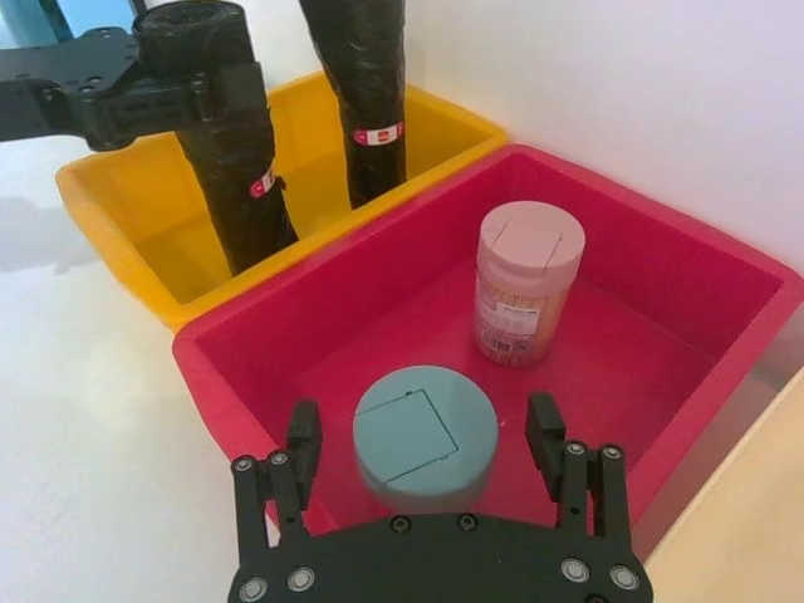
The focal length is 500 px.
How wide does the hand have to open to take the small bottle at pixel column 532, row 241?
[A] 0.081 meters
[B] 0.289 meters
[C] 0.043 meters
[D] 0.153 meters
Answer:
[C] 0.043 meters
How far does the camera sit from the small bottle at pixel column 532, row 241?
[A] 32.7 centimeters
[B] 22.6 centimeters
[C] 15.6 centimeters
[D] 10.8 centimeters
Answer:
[B] 22.6 centimeters
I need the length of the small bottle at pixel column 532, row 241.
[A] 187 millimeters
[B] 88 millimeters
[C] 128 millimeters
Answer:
[B] 88 millimeters
